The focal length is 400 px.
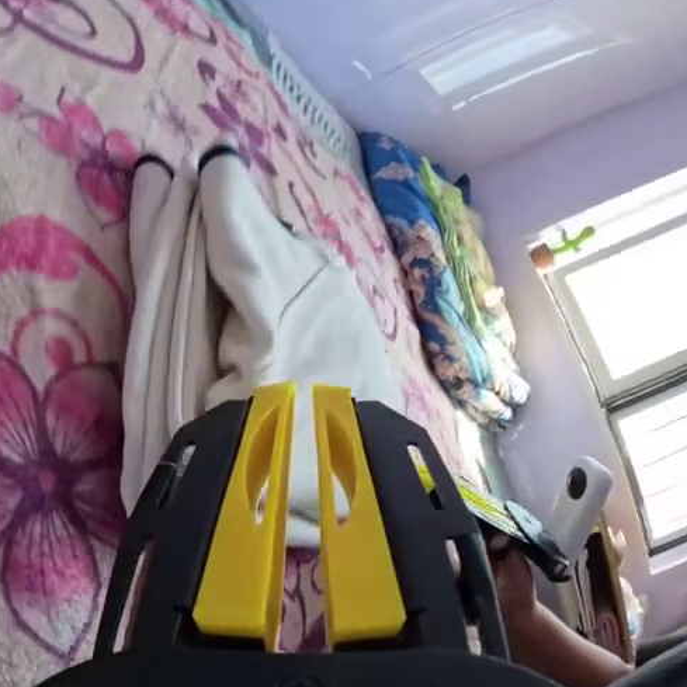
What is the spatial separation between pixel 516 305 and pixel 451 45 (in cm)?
117.9

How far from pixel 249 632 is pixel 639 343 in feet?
6.437

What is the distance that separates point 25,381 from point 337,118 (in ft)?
5.353

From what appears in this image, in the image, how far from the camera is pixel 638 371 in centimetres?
145.9

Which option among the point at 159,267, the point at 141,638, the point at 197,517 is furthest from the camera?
the point at 159,267

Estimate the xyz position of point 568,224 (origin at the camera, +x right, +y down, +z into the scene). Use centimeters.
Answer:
(111.4, -60.7, 175.8)

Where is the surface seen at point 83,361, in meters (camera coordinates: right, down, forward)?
(-0.127, 0.006, 0.167)

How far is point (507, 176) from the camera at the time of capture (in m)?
1.936

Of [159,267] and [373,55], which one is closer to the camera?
[159,267]

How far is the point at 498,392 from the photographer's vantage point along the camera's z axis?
1.237m

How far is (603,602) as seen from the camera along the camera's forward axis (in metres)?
0.894

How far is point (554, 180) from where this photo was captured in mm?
1816

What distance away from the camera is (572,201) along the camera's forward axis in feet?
5.725

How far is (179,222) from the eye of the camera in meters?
0.227

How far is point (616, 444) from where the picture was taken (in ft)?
4.909

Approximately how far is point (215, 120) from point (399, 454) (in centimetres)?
52.3

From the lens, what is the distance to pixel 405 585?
6.3 cm

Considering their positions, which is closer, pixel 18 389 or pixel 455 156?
pixel 18 389

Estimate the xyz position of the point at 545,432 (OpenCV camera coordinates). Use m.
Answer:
(0.861, 0.353, 1.526)

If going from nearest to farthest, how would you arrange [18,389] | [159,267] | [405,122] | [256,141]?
[18,389]
[159,267]
[256,141]
[405,122]

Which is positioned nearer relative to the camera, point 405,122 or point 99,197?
point 99,197

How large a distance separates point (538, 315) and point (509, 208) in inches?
23.50

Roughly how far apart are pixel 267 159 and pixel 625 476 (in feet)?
5.629
